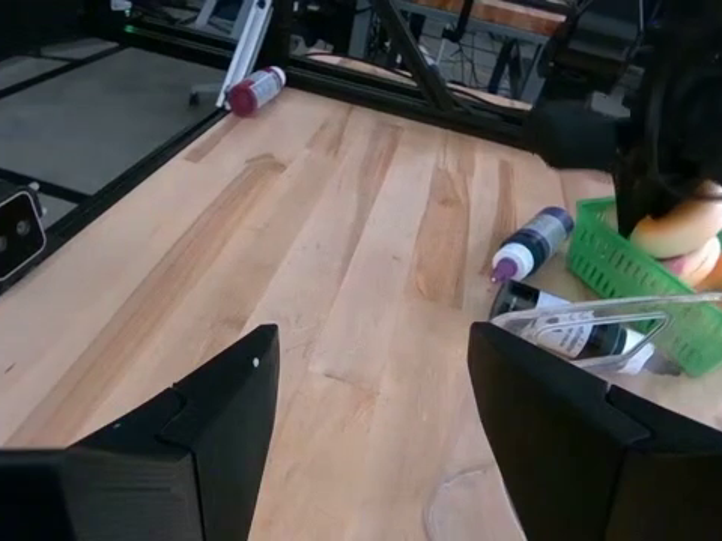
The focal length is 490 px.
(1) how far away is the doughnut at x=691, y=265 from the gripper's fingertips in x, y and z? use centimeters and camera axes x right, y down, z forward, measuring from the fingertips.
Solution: (23.3, -1.9, 22.6)
